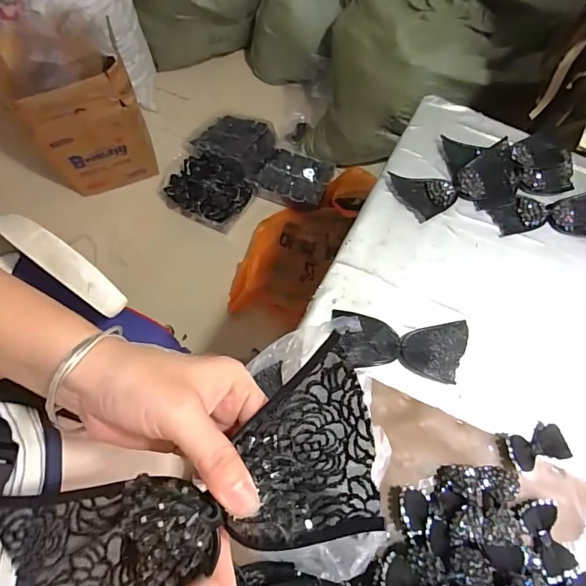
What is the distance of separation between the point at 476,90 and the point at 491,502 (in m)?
1.09

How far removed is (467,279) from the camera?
675mm

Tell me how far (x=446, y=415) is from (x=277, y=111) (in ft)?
4.57

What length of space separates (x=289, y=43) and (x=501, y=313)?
1318 mm

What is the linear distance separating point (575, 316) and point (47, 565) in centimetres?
72.2

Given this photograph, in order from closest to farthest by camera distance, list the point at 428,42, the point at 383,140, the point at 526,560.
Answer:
the point at 526,560 < the point at 428,42 < the point at 383,140

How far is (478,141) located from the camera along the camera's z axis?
0.76 m

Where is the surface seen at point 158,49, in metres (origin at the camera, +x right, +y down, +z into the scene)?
(-0.508, -0.917, 1.594)

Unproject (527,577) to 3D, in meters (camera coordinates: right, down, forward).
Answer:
(0.276, 0.334, 0.496)

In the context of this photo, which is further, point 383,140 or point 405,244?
point 383,140

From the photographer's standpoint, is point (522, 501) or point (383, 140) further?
point (383, 140)

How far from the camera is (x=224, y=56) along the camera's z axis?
5.388 ft

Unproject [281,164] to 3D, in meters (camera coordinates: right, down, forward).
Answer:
(-0.040, -0.452, 1.484)

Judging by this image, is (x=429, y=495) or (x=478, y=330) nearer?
(x=429, y=495)

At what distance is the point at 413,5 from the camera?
1218 millimetres

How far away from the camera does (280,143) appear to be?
59.52 inches

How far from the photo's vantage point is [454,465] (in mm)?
577

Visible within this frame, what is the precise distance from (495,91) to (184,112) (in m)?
1.11

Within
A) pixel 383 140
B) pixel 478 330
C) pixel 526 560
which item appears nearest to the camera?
pixel 526 560

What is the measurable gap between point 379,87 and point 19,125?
3.432 feet

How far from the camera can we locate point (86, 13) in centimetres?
130.9

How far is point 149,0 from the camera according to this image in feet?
4.59

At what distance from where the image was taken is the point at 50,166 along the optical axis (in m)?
1.33
